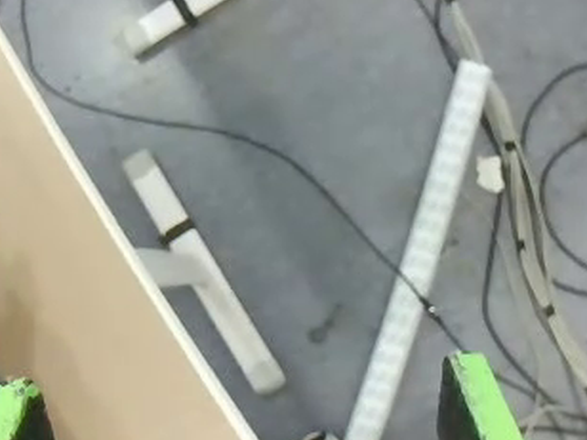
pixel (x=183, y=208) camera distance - 1.31 m.
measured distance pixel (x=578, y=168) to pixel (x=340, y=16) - 0.54 m.
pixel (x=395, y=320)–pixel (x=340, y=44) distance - 0.53 m.
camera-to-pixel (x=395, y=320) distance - 1.24 m.
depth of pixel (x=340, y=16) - 1.32 m.
